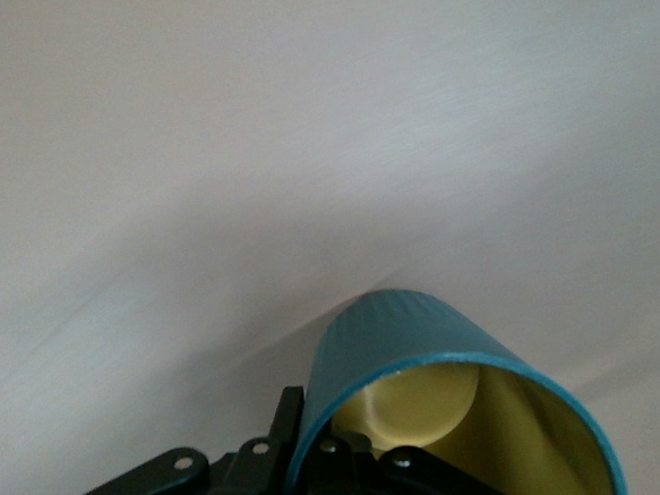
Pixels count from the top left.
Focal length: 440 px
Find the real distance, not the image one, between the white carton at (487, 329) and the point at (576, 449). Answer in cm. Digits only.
not found
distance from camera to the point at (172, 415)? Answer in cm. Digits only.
21.8
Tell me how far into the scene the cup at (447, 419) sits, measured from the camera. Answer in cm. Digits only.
21.0
